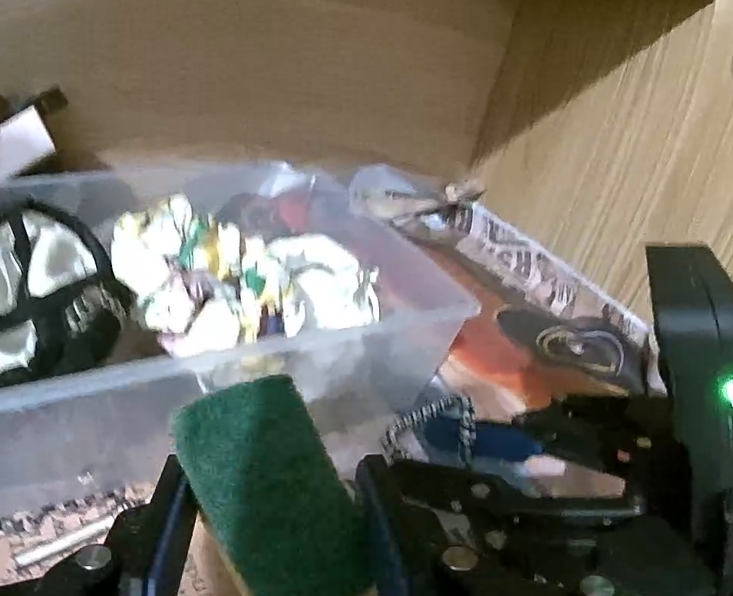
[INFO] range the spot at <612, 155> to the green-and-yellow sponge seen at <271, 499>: 412 mm
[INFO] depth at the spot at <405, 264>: 270 mm
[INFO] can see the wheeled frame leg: no
